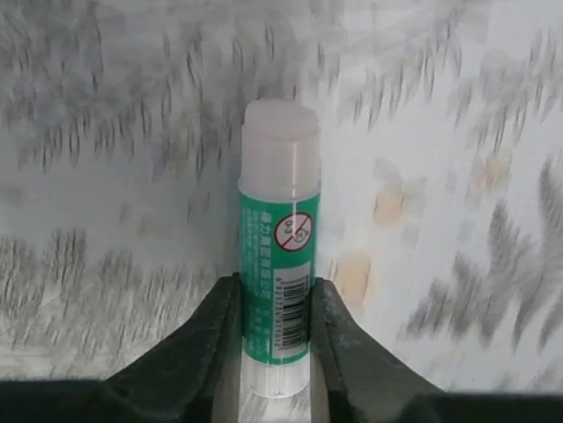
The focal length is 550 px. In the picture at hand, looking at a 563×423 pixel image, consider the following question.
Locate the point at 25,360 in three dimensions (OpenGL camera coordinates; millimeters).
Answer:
(-72, -42, -152)

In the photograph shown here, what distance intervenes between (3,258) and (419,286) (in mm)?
120

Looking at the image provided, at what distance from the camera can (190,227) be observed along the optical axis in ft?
0.47

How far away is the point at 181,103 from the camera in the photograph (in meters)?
0.12

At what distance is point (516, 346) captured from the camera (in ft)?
0.66

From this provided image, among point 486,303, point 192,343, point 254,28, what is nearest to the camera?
point 192,343

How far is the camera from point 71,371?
0.16 metres

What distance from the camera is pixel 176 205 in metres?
0.14

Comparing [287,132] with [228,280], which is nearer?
[287,132]

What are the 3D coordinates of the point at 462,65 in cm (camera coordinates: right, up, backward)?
(4.5, 3.7, -13.6)

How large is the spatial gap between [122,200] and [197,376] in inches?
2.59

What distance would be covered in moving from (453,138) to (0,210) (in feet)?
0.38

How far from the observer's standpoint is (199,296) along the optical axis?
6.08 inches

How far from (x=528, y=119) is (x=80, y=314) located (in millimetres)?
134

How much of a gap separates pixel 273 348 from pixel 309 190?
4.4 centimetres

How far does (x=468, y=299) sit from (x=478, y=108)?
0.07 meters

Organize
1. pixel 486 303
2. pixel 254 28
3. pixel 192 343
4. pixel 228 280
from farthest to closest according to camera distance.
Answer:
pixel 486 303 > pixel 228 280 > pixel 254 28 > pixel 192 343

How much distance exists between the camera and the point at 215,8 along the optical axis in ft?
0.38

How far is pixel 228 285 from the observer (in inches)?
5.23

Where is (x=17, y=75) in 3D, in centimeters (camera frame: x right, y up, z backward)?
(-5.5, 2.8, -11.4)

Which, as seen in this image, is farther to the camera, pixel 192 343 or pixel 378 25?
pixel 378 25

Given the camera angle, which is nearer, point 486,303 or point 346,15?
point 346,15

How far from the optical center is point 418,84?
13.6 centimetres
